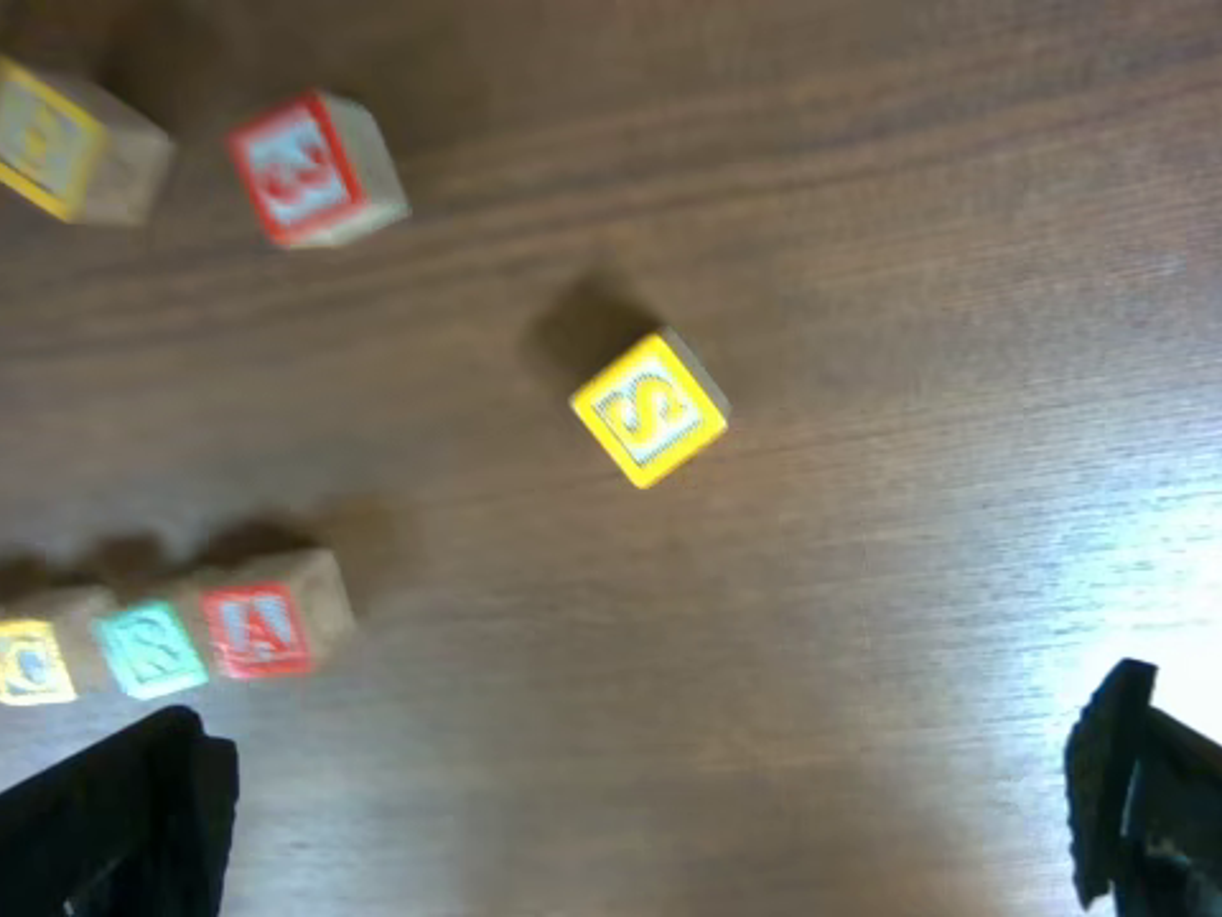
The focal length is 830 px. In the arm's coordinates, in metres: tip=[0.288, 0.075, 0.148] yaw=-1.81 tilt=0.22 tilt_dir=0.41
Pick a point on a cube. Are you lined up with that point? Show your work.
Cube: pixel (70, 149)
Spot straight below the gripper: (676, 463)
Gap right in the picture ≈ -0.167 m
Gap up in the picture ≈ 0.083 m
Picture right, in the arm's axes = (cos(yaw), sin(yaw)) = (cos(-1.81), sin(-1.81)) = (-0.237, -0.972)
Picture up, in the arm's axes = (-sin(yaw), cos(yaw)) = (0.972, -0.237)
Move = gap right * picture right + gap up * picture up = -0.167 * (-0.237, -0.972) + 0.083 * (0.972, -0.237) = (0.120, 0.143) m
Target = tip + move = (0.288, 0.075) + (0.120, 0.143) = (0.408, 0.218) m
Distance to move = sqrt(0.120^2 + 0.143^2) = 0.187 m
Lined up (within 0.02 m)? 0.187 >= 0.02, so no
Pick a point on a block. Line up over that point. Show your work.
Block: pixel (653, 408)
Spot straight below the gripper: (676, 463)
Gap right in the picture ≈ -0.007 m
Gap up in the picture ≈ 0.015 m
Picture right, in the arm's axes = (cos(yaw), sin(yaw)) = (cos(-1.81), sin(-1.81)) = (-0.237, -0.972)
Picture up, in the arm's axes = (-sin(yaw), cos(yaw)) = (0.972, -0.237)
Move = gap right * picture right + gap up * picture up = -0.007 * (-0.237, -0.972) + 0.015 * (0.972, -0.237) = (0.016, 0.003) m
Target = tip + move = (0.288, 0.075) + (0.016, 0.003) = (0.304, 0.078) m
Distance to move = sqrt(0.016^2 + 0.003^2) = 0.016 m
Lined up before the move (within 0.02 m)? 0.016 < 0.02, so yes
